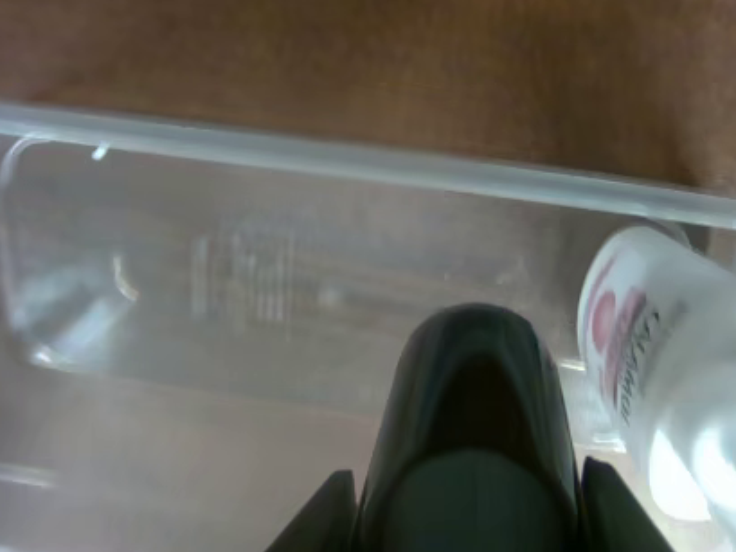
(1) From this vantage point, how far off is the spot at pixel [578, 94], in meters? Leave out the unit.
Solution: 0.210
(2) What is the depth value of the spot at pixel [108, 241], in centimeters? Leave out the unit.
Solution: 26.3
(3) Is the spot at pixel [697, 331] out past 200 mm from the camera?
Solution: no
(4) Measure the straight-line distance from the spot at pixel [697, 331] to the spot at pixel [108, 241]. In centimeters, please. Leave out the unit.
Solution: 23.1
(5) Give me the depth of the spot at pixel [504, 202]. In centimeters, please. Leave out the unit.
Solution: 22.5
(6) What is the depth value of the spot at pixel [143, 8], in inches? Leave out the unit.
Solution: 9.2
